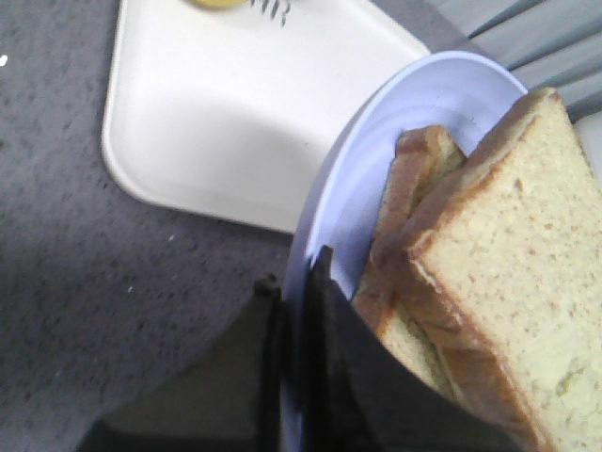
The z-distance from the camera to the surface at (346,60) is 18.6 inches.
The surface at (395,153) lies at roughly 7.6 inches from the camera.
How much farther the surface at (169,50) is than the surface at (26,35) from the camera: 2.5 inches.
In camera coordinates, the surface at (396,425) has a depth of 2.4 inches.
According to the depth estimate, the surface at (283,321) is 4.4 inches from the camera.
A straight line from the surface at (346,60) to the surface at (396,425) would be 17.6 inches long.
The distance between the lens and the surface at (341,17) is 19.1 inches.
